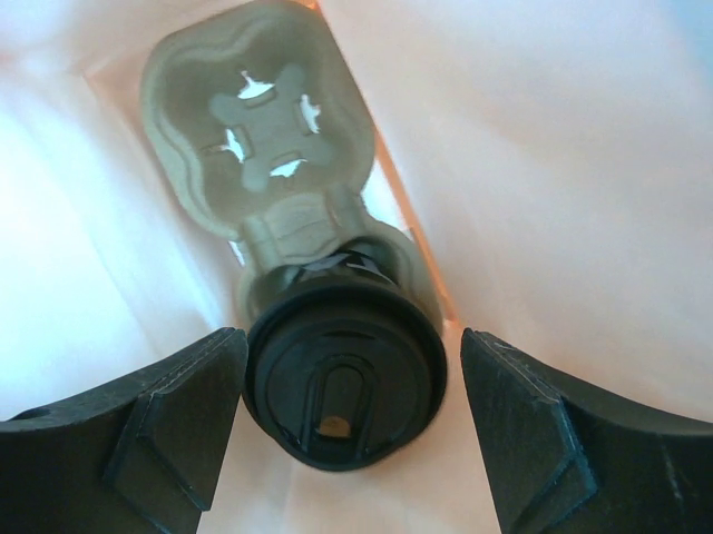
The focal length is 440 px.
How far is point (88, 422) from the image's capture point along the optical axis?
0.067 m

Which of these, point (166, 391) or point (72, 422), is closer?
point (72, 422)

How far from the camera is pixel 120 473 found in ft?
0.241

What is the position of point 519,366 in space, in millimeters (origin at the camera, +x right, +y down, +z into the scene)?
(39, 24, 103)

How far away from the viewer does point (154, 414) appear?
8.5cm

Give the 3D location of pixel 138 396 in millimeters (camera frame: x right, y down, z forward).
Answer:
(-41, 25, 83)

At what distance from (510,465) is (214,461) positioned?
0.078 metres

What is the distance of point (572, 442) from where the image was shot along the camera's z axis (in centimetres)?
7.4

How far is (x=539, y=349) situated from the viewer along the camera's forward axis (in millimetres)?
216

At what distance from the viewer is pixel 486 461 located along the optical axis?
124 millimetres

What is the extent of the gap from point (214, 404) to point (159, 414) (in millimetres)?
33

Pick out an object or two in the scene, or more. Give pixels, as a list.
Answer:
- grey pulp carrier (179,100)
- coffee cup (347,384)

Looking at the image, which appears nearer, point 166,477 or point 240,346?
point 166,477

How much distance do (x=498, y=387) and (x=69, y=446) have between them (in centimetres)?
9.3

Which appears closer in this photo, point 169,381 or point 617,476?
point 617,476

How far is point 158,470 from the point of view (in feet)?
0.286

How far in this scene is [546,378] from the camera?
0.309 ft

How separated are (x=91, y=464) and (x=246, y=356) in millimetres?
89
